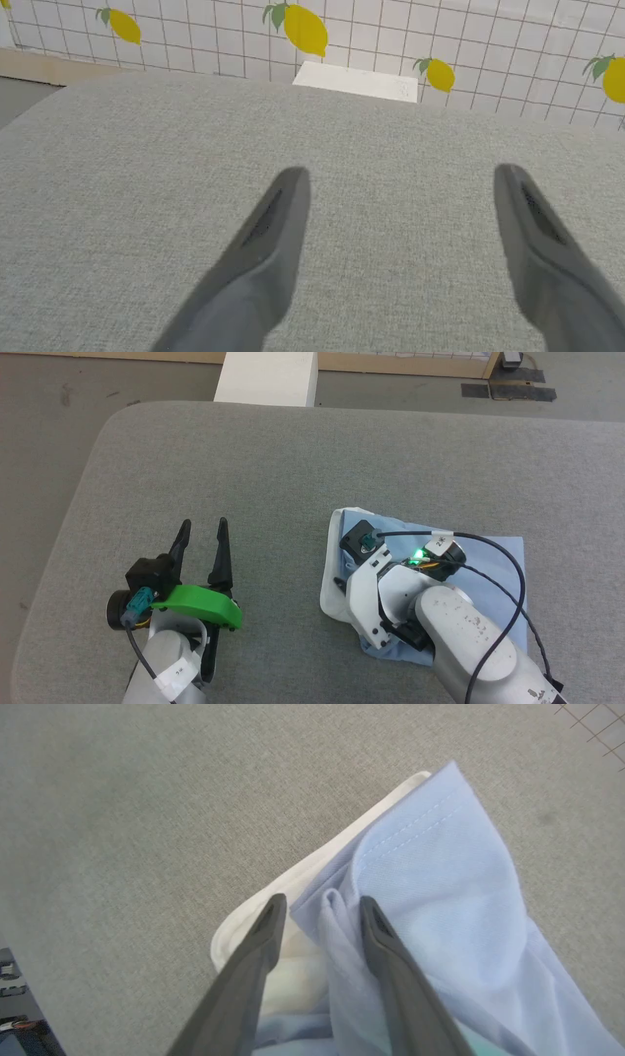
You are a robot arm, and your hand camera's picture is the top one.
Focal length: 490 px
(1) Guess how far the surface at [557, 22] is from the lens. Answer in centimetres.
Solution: 76.7cm.
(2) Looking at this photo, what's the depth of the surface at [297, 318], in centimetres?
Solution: 21.7cm.
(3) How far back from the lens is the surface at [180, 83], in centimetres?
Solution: 40.4cm.
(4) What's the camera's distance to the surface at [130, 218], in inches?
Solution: 10.6in.
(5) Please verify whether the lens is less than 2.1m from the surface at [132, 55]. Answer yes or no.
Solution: Yes.
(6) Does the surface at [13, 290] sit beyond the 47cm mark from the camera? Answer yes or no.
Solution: No.
